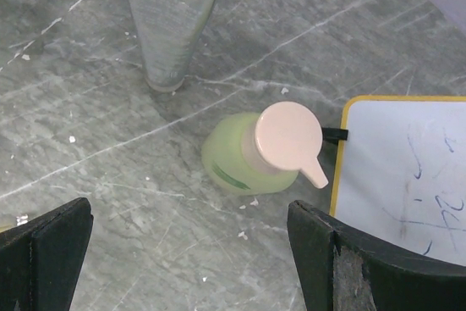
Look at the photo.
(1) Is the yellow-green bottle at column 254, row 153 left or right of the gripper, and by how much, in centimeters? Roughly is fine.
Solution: right 4
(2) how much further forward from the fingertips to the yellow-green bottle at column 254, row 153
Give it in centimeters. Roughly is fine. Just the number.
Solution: 7
